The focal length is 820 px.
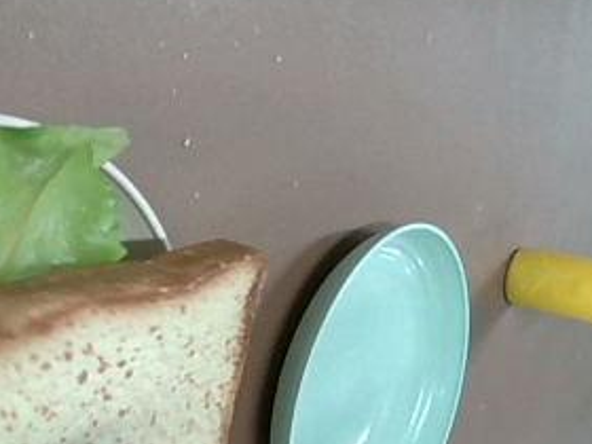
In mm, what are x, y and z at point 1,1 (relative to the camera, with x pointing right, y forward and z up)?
(-94, 254, 70)

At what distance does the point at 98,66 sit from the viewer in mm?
292

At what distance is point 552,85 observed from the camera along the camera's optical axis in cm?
69.6

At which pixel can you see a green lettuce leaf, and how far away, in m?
(17, 210), 0.240 m

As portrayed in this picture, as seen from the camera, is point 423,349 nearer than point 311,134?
No

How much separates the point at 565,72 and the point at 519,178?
0.12 metres

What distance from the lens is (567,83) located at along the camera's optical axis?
726 millimetres

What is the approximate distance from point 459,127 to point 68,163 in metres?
0.35

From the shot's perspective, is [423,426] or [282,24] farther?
[423,426]

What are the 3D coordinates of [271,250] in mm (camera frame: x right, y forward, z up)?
(-13, 398, -14)

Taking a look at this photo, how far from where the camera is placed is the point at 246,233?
1.245ft

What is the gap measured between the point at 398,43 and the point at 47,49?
9.69 inches

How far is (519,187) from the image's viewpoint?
26.23 inches

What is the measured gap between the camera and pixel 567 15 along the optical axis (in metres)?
0.70

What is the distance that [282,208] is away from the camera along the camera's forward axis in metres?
0.40

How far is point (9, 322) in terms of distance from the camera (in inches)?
7.57

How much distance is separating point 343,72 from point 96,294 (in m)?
0.25

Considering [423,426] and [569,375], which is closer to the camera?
[423,426]
